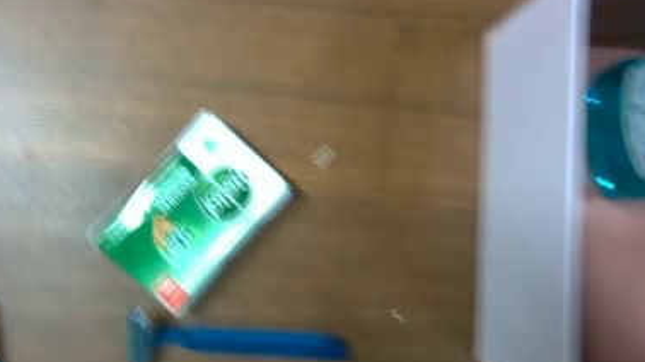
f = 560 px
Prompt: How long is the green soap packet at column 183, row 222 in actual size in inches?
Response: close to 3.4 inches

Prompt: Not the length, the width: how wide is the green soap packet at column 183, row 222 in inches?
Response: I'd put it at 2.2 inches.

